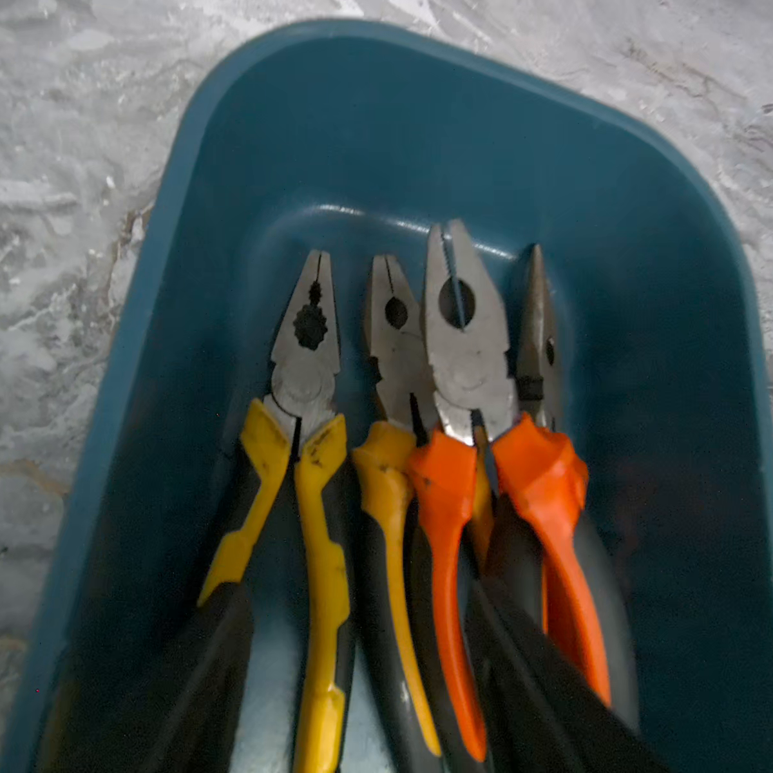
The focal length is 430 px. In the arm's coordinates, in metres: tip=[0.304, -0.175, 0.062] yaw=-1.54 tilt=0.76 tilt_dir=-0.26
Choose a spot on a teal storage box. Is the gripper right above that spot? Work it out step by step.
Teal storage box: pixel (353, 133)
Going straight down, the gripper lands at: (331, 577)
Gap right in the picture ≈ 0.003 m
Gap up in the picture ≈ 0.128 m
Picture right, in the arm's axes = (cos(yaw), sin(yaw)) = (cos(-1.54), sin(-1.54)) = (0.031, -1.000)
Picture up, in the arm's axes = (-sin(yaw), cos(yaw)) = (1.000, 0.031)
Move = gap right × picture right + gap up × picture up = 0.003 × (0.031, -1.000) + 0.128 × (1.000, 0.031) = (0.128, 0.001) m
Target = tip + move = (0.304, -0.175) + (0.128, 0.001) = (0.432, -0.174) m
Distance to move = √(0.128² + 0.001²) = 0.128 m
Lined up (within 0.02 m)? 0.128 ≥ 0.02, so no
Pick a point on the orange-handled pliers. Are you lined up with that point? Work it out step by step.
Orange-handled pliers: pixel (543, 473)
Going straight down, the gripper lands at: (331, 577)
Gap right in the picture ≈ 0.049 m
Gap up in the picture ≈ 0.028 m
Picture right, in the arm's axes = (cos(yaw), sin(yaw)) = (cos(-1.54), sin(-1.54)) = (0.031, -1.000)
Picture up, in the arm's axes = (-sin(yaw), cos(yaw)) = (1.000, 0.031)
Move = gap right × picture right + gap up × picture up = 0.049 × (0.031, -1.000) + 0.028 × (1.000, 0.031) = (0.030, -0.048) m
Target = tip + move = (0.304, -0.175) + (0.030, -0.048) = (0.334, -0.223) m
Distance to move = √(0.030² + (-0.048)²) = 0.057 m
Lined up (within 0.02 m)? 0.057 ≥ 0.02, so no
